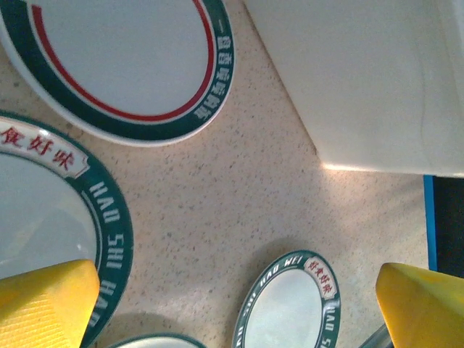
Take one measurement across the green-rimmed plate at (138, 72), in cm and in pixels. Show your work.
Physical size ≈ 16.5 cm
Opposite edges: (20, 73), (233, 73)
Apparent size = 233 - 20 = 213 px
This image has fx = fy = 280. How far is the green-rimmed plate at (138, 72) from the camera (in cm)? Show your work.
Depth = focal length · physical size / apparent size = 280 · 16.5 / 213 = 21.7 cm
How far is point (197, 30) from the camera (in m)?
0.26
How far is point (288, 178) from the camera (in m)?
0.34
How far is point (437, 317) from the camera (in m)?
0.07
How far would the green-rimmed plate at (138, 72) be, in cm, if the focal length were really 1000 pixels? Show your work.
Depth = focal length · physical size / apparent size = 1000 · 16.5 / 213 = 77.5 cm
